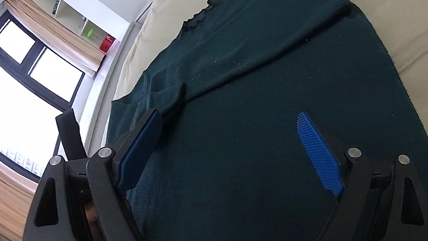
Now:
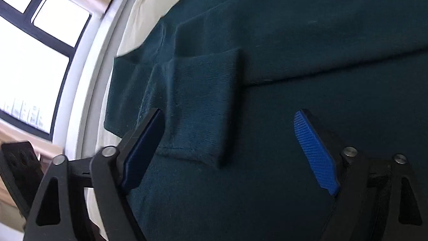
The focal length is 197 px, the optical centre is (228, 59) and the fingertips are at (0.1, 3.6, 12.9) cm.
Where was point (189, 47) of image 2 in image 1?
[158, 86]
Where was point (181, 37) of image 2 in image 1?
[154, 81]
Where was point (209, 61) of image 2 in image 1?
[168, 91]
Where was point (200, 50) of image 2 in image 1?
[164, 87]
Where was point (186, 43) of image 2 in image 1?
[157, 84]
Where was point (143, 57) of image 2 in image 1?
[132, 100]
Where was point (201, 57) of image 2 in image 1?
[164, 90]
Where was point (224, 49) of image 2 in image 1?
[176, 84]
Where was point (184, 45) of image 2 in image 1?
[156, 86]
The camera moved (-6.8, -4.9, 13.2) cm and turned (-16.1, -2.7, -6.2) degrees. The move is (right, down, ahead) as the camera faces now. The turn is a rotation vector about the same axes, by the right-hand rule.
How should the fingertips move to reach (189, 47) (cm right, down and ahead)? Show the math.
Match in image 1: (158, 86)
Lens distortion: too large to triangulate
Estimated depth ≈ 23.9 cm
Right of the camera = (x - centre x) * depth / focal length = (189 - 228) * 23.9 / 197 = -4.7 cm
Down from the camera = (y - centre y) * depth / focal length = (47 - 59) * 23.9 / 197 = -1.5 cm
From the fingertips = (right, down, depth) - fingertips = (-4.7, -1.5, 23.9) - (0.1, 3.6, 12.9) = (-4.8, -5.1, 11.0) cm
Between the fingers? no
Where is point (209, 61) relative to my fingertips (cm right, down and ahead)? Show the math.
Match in image 1: (168, 91)
Lens distortion: too large to triangulate
Estimated depth ≈ 19.6 cm
Right of the camera = (x - centre x) * depth / focal length = (209 - 228) * 19.6 / 197 = -1.9 cm
Down from the camera = (y - centre y) * depth / focal length = (61 - 59) * 19.6 / 197 = 0.2 cm
From the fingertips = (right, down, depth) - fingertips = (-1.9, 0.2, 19.6) - (0.1, 3.6, 12.9) = (-2.0, -3.4, 6.7) cm
Between the fingers? no
